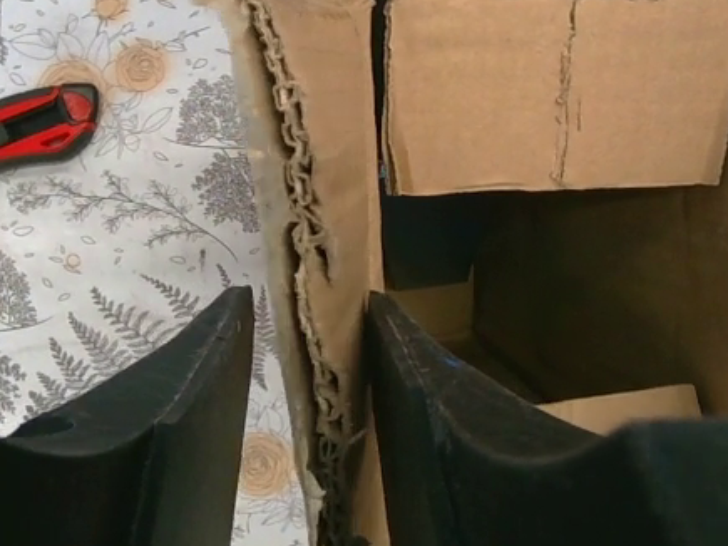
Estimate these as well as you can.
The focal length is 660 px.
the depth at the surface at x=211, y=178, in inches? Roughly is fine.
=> Around 14in.
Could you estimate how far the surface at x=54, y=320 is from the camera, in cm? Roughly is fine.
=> Around 36cm.
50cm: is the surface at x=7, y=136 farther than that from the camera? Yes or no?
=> No.
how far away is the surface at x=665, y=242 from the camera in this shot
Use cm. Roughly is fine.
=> Around 20cm.
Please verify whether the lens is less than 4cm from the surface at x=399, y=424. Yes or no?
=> No.
